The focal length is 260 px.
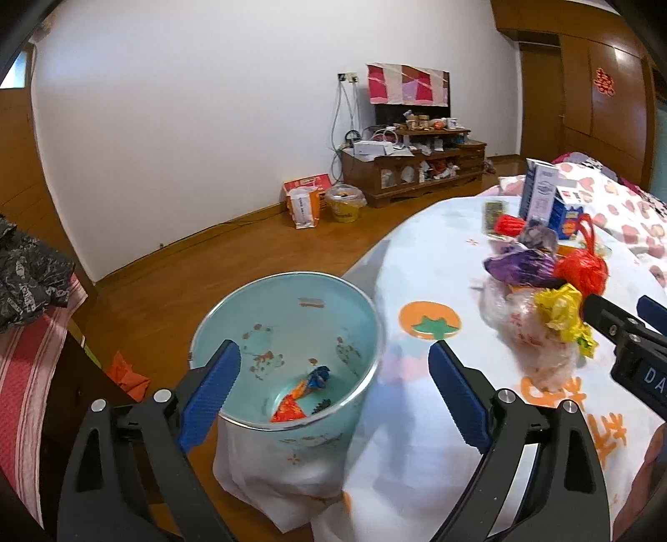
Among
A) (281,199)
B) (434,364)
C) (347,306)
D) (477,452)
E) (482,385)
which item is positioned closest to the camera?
(482,385)

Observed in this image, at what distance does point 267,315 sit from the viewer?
1.240 feet

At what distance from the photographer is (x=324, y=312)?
37.7cm

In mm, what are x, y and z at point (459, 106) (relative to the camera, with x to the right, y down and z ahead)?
(1418, -1882, 2187)

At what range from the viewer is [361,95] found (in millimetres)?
1767

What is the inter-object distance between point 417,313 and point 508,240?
0.242 metres

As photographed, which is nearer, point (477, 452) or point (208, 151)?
point (477, 452)

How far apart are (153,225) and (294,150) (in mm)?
1259

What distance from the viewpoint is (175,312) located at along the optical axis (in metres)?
1.236

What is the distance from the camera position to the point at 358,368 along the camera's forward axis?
39.6 cm

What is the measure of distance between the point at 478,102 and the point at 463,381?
3533 millimetres

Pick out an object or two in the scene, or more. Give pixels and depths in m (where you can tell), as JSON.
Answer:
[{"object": "wooden cabinet", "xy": [413, 167], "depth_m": 1.851}, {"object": "clear plastic bag", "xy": [534, 334]}, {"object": "light blue bin", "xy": [288, 334], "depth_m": 0.408}, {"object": "striped cloth", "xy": [29, 367]}, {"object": "round table", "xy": [417, 409], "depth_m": 0.179}]

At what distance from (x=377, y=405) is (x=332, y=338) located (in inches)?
7.63

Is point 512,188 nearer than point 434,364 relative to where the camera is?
No

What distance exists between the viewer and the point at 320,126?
70.88 inches

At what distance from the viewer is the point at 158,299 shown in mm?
1339

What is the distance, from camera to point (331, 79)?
1608 mm

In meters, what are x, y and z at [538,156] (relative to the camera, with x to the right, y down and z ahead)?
(3.170, -1.818, 2.704)
